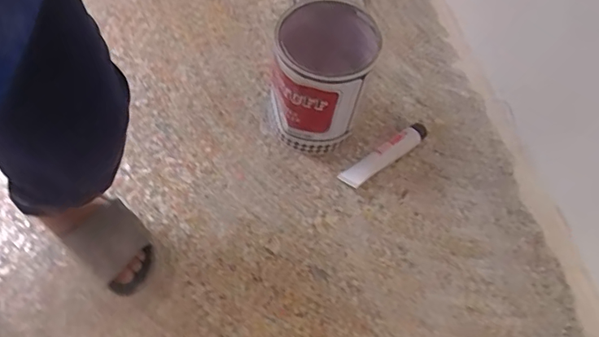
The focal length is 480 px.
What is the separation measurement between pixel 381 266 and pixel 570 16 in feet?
1.474

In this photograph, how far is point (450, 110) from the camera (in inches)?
37.71

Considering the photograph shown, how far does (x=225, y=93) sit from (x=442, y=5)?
507 millimetres

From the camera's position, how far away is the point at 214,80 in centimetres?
94.0

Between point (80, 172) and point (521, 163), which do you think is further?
point (521, 163)

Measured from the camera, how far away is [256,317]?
71.9 centimetres

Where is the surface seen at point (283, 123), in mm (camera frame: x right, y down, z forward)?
(-31, -75, 835)

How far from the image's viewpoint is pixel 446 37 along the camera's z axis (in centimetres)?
104.5

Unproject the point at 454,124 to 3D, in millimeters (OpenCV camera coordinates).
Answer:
(279, -79, 943)

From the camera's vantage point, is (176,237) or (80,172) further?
(176,237)

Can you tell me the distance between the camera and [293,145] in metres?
0.875

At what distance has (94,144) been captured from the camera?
1.397ft

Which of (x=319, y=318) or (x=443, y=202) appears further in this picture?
(x=443, y=202)

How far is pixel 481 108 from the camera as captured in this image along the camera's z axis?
0.966m

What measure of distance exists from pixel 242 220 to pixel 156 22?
19.26 inches

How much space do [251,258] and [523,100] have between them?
0.580m

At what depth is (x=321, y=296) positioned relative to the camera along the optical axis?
751 mm

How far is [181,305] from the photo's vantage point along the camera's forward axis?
0.716 meters

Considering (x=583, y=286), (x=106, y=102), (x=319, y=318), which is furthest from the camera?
(x=583, y=286)

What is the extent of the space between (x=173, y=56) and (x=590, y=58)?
27.39 inches

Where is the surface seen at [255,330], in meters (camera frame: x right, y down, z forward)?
(-0.067, 0.243, 0.709)

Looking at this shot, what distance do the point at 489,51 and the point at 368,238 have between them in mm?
451

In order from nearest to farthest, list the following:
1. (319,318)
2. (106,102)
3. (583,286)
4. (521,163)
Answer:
(106,102) < (319,318) < (583,286) < (521,163)
